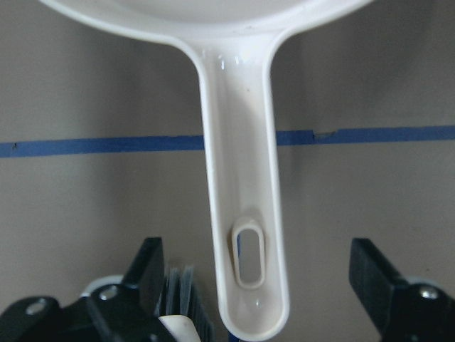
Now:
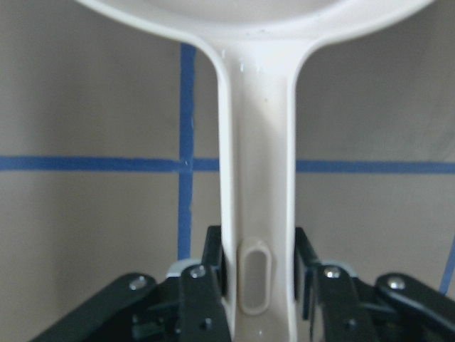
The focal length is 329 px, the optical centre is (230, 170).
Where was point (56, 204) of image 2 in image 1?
[94, 182]
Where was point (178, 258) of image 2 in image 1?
hidden
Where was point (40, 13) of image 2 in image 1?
out of view
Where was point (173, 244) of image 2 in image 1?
hidden
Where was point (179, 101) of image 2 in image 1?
hidden
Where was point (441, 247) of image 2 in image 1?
out of view
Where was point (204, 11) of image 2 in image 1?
out of view
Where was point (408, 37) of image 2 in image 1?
out of view
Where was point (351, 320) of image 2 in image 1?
on the gripper
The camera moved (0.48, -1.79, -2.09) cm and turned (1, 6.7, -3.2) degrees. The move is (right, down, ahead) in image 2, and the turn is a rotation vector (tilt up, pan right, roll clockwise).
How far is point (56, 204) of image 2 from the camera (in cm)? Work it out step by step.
In image 1: (94, 182)
Lens distortion: small
Corrected for the turn = (94, 182) rotated by (-1, -6.7, 3.2) degrees = (46, 179)
Shift in y = 179 - 204 = -25 px
Pixels from centre = 179 - 170 = 9 px
Depth = (focal length * move down - pixels from centre * move ahead) / shift = (329 * (-1.79) - 9 * (-2.09)) / (-25) = (-588.91 - (-18.81)) / (-25) = -570.1 / (-25) = 22.8 cm
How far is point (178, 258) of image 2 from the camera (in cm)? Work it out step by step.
In image 1: hidden, so can't triangulate
Estimated depth ≈ 24.9 cm
